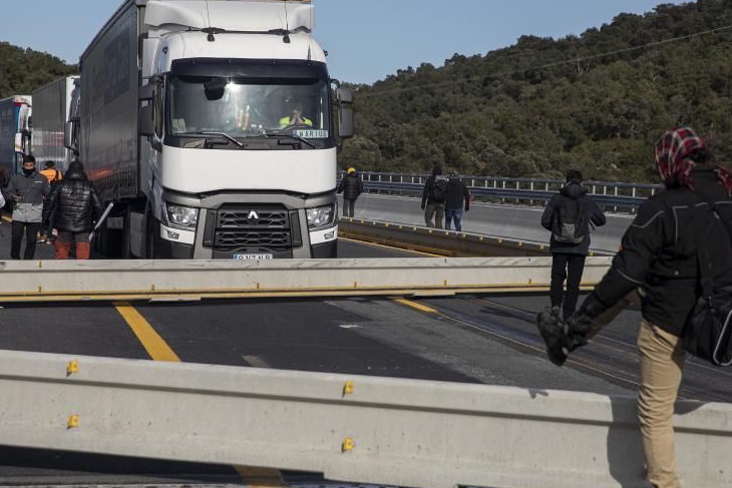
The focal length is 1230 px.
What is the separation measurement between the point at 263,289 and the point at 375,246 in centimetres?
1323

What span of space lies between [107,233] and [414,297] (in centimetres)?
763

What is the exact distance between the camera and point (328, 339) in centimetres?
1225

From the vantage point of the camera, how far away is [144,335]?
40.1 ft

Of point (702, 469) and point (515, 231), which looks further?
point (515, 231)

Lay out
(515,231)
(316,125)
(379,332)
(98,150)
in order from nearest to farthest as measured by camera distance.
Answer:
(379,332), (316,125), (98,150), (515,231)

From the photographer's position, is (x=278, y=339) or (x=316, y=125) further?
(x=316, y=125)

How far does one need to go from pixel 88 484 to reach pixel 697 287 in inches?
128

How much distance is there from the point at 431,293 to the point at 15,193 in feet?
22.5

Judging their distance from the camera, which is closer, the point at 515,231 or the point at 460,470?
the point at 460,470

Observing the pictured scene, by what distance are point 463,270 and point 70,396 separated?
400 inches

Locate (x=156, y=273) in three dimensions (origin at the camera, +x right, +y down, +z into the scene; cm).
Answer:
(-253, 35, 1480)

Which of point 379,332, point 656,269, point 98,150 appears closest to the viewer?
point 656,269

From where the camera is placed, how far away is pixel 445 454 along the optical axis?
6.12 m

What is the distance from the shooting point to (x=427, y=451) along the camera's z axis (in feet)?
20.1

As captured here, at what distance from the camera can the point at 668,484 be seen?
5685 millimetres

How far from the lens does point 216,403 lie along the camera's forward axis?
640 cm

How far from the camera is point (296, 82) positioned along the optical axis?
53.5 ft

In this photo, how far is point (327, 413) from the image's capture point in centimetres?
626

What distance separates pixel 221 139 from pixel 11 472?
957 centimetres

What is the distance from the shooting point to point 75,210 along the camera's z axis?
1684 cm

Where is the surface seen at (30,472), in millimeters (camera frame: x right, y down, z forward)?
(-1842, 1256, 6711)

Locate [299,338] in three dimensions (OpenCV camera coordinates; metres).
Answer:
(-0.67, 0.95, 12.31)
